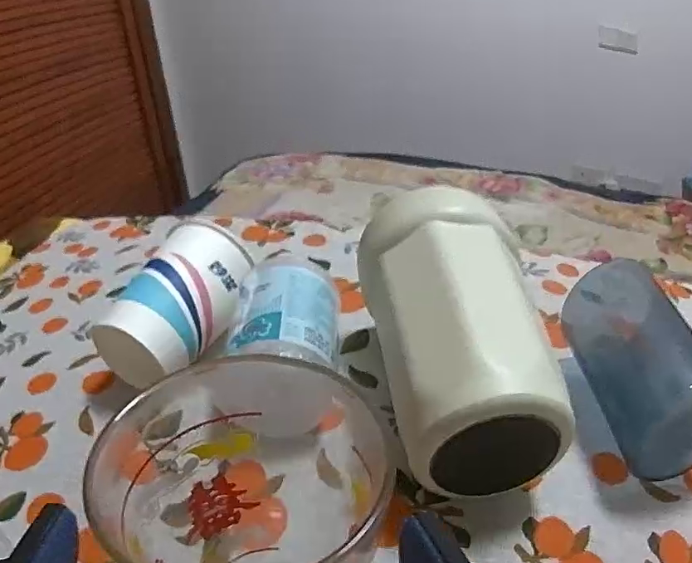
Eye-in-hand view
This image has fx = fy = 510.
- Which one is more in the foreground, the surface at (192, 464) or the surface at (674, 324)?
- the surface at (192, 464)
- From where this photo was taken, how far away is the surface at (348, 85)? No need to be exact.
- approximately 207 cm
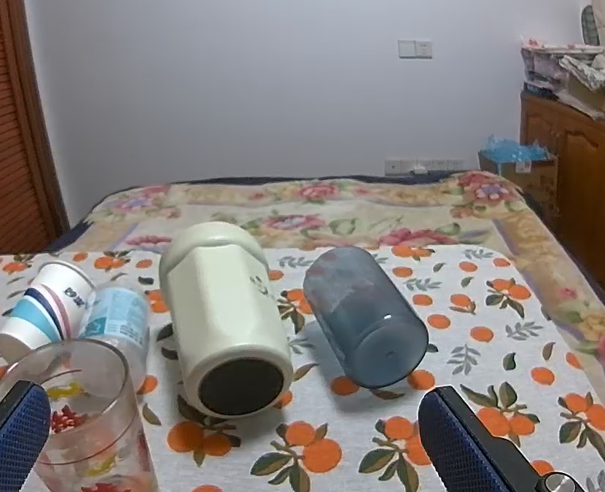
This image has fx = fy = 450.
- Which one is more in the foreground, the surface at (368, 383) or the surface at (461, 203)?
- the surface at (368, 383)
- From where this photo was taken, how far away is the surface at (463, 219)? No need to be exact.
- approximately 121 cm
